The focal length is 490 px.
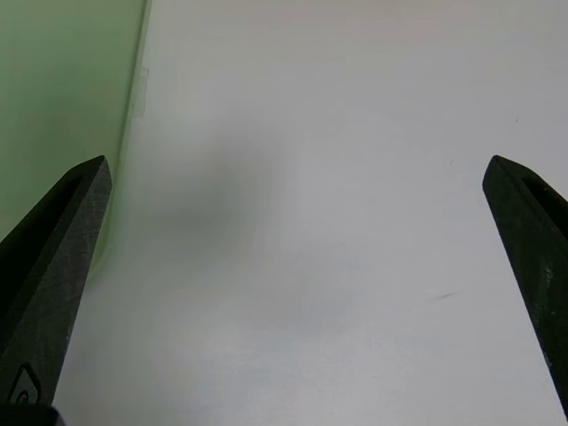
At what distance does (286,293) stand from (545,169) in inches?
7.52

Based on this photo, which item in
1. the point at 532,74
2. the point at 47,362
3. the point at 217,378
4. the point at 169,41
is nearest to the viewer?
the point at 47,362

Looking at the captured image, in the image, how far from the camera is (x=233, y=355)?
27.4 cm

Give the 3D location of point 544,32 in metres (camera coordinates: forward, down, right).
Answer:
(0.350, -0.127, 0.183)

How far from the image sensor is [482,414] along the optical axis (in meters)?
0.294

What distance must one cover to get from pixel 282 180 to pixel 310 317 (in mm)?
82

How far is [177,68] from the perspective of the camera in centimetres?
29.7

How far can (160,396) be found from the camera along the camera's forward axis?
0.865 feet

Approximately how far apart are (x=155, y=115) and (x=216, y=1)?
0.088 metres

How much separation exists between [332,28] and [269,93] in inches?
2.54

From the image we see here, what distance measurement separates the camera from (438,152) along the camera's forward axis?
1.045ft

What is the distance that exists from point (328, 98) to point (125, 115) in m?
0.127

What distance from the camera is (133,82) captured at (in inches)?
11.40

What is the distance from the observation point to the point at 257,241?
28.7 cm

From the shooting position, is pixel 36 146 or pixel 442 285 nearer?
pixel 36 146

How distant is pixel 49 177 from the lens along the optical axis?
10.67 inches

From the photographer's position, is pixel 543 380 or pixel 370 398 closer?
pixel 370 398

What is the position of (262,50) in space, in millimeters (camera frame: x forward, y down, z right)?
(309, -104, -14)

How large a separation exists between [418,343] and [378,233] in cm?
6.7

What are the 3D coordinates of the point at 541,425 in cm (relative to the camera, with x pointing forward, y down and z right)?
(29.9, 12.4, 15.0)

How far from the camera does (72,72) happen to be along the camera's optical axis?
28.4 cm

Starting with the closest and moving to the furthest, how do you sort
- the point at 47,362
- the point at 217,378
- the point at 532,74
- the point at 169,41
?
1. the point at 47,362
2. the point at 217,378
3. the point at 169,41
4. the point at 532,74

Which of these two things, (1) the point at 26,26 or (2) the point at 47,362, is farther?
(1) the point at 26,26
